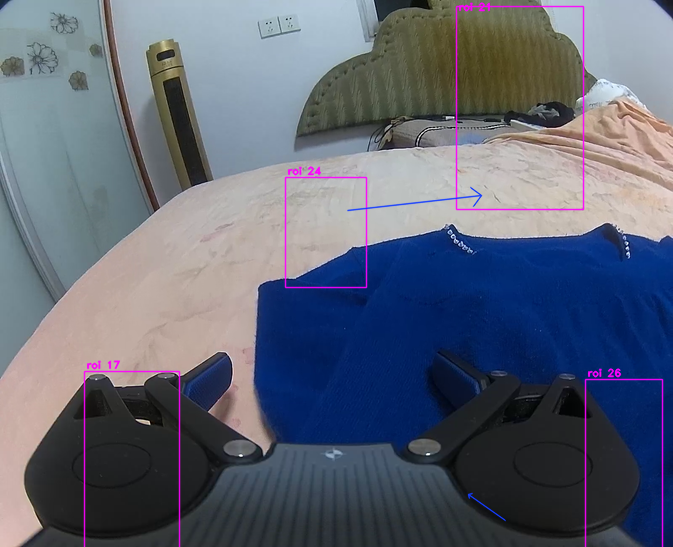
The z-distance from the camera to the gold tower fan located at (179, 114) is 0.897 metres.
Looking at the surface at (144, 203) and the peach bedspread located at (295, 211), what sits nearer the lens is the peach bedspread located at (295, 211).
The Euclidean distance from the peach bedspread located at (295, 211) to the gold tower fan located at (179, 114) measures 0.869 metres.
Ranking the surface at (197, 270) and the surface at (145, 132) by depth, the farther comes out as the surface at (145, 132).
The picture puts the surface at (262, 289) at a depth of 0.217 metres.
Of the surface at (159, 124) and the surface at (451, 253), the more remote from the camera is the surface at (159, 124).
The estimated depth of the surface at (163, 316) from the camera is 0.233 metres.
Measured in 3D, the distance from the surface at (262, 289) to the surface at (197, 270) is 0.110 metres.
